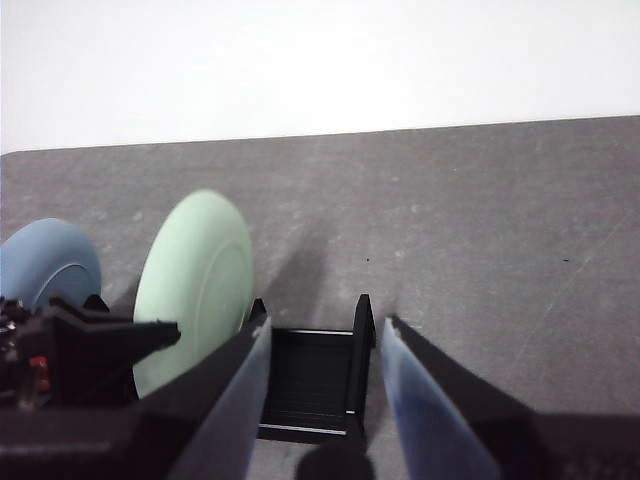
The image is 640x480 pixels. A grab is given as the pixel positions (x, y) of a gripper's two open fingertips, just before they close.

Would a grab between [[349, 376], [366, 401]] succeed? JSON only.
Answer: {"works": false, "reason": "too_narrow"}

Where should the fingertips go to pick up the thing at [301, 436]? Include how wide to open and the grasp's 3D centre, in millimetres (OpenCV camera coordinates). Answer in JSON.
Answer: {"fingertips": [[342, 352], [383, 336]], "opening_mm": 42, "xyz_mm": [33, 101, 429]}

